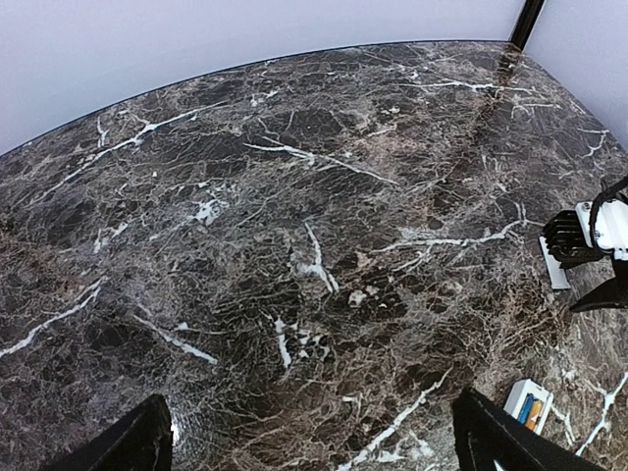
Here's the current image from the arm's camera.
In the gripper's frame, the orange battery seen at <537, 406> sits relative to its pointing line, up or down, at 120 mm down.
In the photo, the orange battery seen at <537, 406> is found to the right of the gripper.
